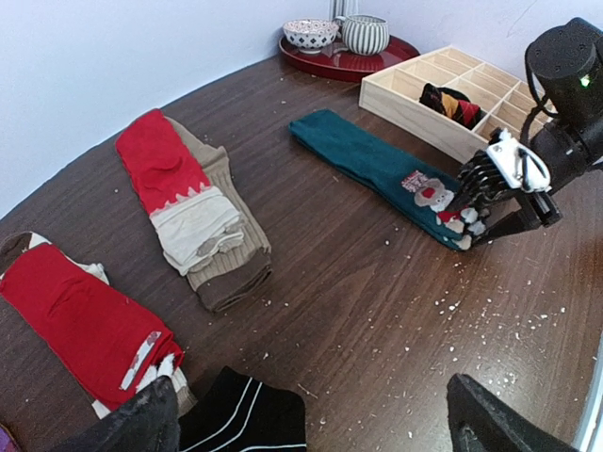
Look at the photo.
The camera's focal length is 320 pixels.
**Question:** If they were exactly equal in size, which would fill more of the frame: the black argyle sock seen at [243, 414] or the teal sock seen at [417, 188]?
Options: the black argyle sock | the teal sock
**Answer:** the black argyle sock

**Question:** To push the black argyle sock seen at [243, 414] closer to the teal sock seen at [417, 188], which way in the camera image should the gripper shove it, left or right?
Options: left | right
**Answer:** right

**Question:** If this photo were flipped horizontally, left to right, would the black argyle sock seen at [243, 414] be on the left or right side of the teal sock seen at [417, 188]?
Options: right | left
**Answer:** right

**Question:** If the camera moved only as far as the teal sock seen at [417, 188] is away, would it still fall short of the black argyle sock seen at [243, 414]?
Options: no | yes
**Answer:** no

